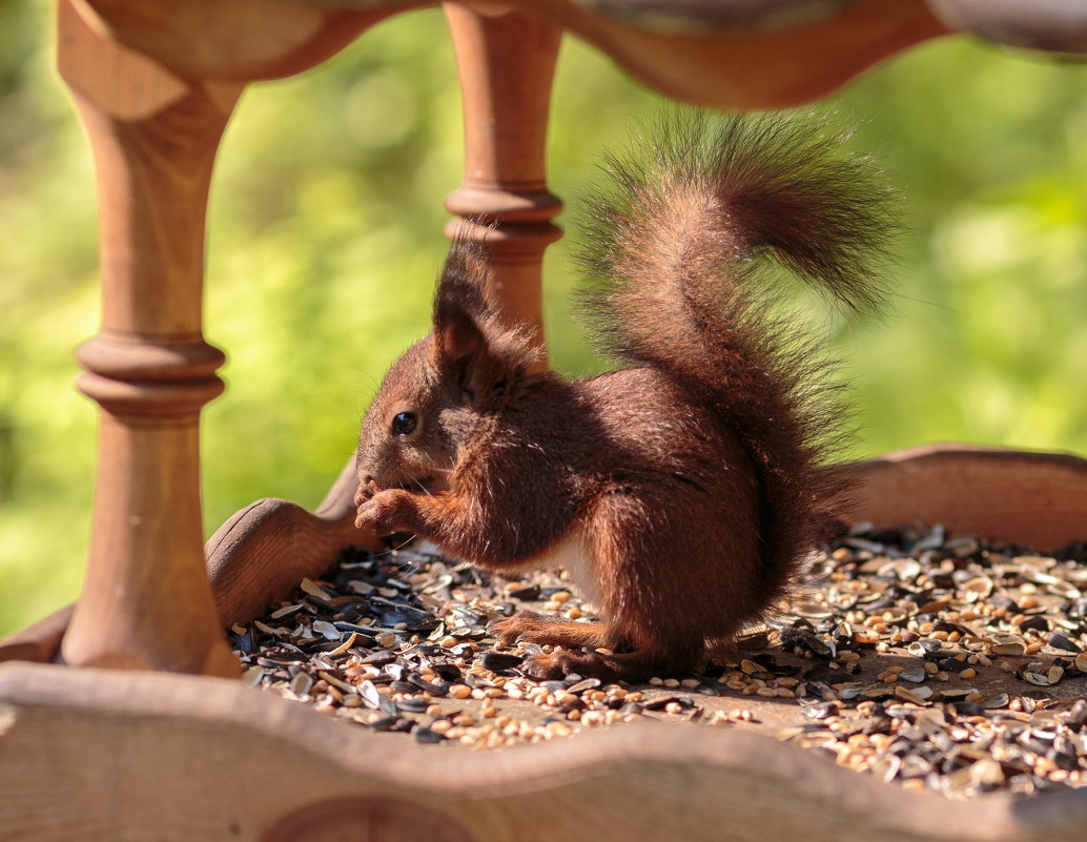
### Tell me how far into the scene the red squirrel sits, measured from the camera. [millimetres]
648 mm

